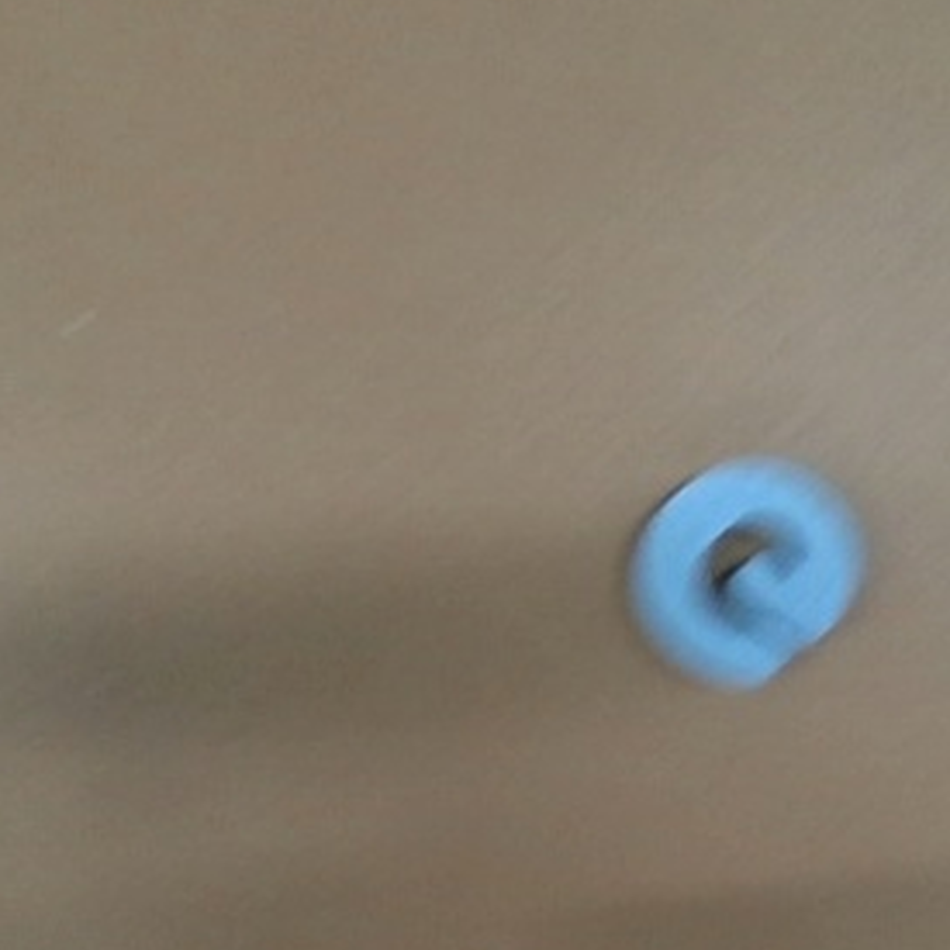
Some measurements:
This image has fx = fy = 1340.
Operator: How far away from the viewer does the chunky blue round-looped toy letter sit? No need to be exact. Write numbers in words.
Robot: twenty-one centimetres
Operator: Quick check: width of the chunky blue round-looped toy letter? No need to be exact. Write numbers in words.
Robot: four centimetres
